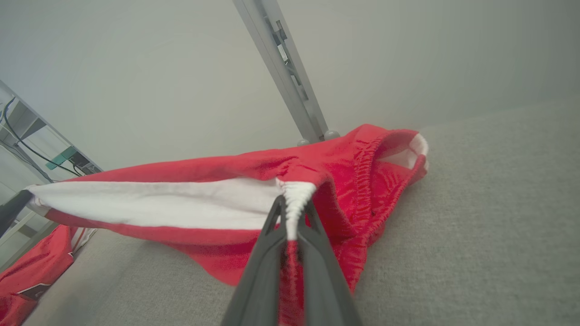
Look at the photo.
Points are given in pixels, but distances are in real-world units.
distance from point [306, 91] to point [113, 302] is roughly 50.2 centimetres
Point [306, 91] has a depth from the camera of 51.8 centimetres.
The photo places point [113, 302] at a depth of 25.3 centimetres.
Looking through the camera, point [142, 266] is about 28.3 centimetres away.
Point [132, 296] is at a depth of 24.5 centimetres.
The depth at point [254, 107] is 58.3 centimetres.
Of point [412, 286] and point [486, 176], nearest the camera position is point [412, 286].
